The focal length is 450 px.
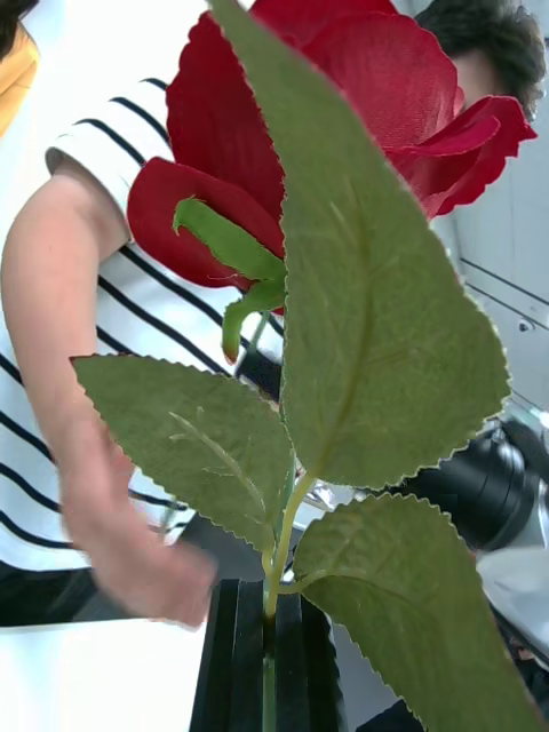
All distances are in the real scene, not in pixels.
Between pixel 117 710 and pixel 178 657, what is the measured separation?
0.17 m

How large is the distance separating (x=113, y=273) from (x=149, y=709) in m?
0.56

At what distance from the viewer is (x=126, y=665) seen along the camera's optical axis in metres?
0.60

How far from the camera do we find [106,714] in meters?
0.52

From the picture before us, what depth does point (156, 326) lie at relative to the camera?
0.58m

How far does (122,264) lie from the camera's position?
0.57 metres

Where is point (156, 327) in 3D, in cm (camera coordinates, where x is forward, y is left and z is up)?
(58.6, 15.1, 5.1)

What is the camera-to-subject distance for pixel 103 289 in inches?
22.32

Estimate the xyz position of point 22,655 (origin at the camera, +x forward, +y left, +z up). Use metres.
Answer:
(0.498, 0.280, -0.326)

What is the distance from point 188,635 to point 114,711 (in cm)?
22.7

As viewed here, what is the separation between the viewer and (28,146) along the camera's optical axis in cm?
139.7

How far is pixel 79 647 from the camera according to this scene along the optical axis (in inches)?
22.22

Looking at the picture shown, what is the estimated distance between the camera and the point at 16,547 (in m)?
0.59

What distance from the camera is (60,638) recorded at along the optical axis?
553 mm

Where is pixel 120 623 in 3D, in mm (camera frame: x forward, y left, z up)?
(652, 221, -378)
